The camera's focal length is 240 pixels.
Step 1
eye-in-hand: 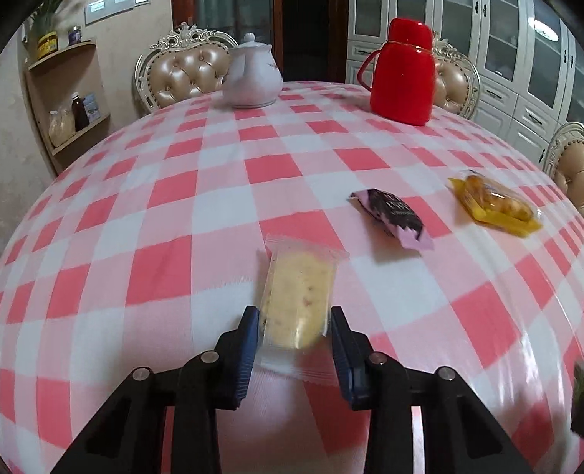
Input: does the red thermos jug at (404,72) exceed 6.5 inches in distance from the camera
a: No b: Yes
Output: b
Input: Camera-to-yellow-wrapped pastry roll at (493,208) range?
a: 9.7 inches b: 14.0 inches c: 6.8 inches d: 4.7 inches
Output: c
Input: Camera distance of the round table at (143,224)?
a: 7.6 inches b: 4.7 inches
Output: a
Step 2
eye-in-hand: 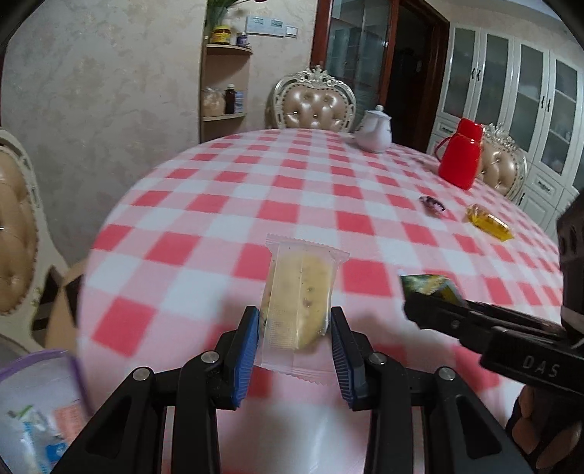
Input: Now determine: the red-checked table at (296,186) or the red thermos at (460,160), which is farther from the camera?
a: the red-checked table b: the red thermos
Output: b
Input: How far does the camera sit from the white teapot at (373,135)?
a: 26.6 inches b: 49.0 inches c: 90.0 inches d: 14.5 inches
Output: a
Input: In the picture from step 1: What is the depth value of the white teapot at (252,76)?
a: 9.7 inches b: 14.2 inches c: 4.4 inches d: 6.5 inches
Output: b
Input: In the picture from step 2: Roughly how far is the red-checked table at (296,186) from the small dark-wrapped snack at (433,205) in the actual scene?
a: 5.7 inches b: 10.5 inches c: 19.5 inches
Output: b
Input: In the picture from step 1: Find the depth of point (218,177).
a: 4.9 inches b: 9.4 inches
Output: b
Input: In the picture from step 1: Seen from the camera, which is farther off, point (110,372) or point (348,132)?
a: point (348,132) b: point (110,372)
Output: a
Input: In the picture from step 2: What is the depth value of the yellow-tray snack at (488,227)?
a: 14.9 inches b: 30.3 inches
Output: a
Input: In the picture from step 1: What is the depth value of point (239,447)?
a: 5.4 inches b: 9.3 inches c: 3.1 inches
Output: c
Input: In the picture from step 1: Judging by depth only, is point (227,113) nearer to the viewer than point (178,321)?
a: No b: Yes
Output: a
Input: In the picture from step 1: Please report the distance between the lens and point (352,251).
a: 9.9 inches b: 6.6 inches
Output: b
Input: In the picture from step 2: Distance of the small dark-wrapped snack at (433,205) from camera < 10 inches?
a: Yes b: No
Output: b
